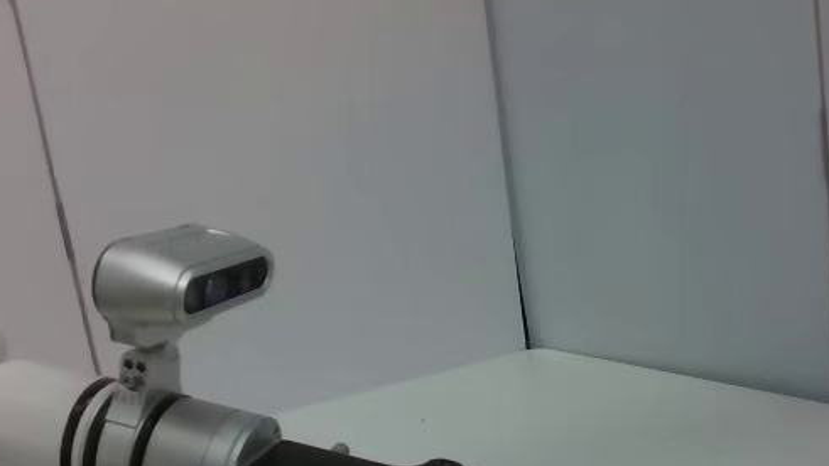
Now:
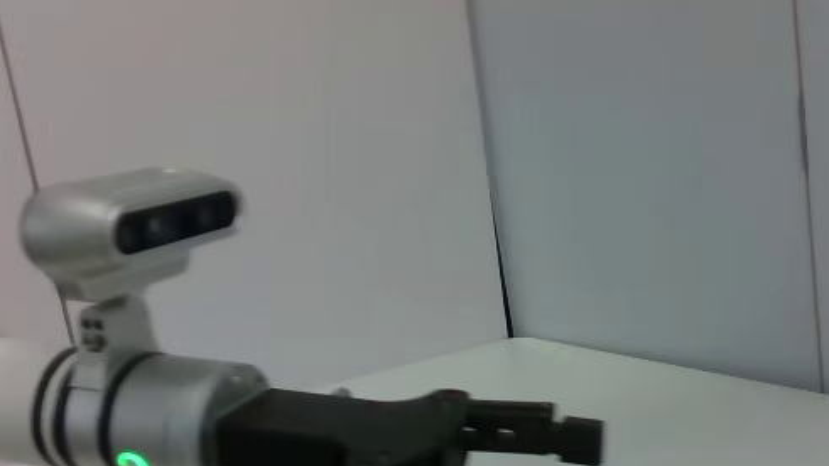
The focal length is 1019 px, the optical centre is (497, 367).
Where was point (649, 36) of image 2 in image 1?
[670, 45]
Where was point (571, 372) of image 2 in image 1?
[588, 384]
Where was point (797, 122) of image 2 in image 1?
[820, 132]
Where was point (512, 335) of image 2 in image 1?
[530, 345]
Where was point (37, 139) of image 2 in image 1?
[56, 145]
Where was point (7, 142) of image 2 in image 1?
[26, 148]
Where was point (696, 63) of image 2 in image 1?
[717, 72]
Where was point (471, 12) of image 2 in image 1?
[492, 22]
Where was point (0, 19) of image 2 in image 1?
[21, 25]
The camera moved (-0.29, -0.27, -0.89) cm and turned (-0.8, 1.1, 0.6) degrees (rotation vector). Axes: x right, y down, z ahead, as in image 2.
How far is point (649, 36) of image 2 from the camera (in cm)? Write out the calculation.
In image 1: (670, 45)
Lens distortion: small
Corrected for the turn = (670, 45) rotated by (0.8, -1.1, -0.6) degrees = (647, 29)
Shift in y = 29 - 36 = -7 px, too small to triangulate
Depth ≈ 77.7 cm
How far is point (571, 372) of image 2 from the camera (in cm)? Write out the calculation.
In image 1: (588, 384)
Lens distortion: small
Corrected for the turn = (588, 384) rotated by (0.8, -1.1, -0.6) degrees = (568, 369)
Shift in x = 568 - 571 = -3 px, too small to triangulate
Depth ≈ 88.2 cm
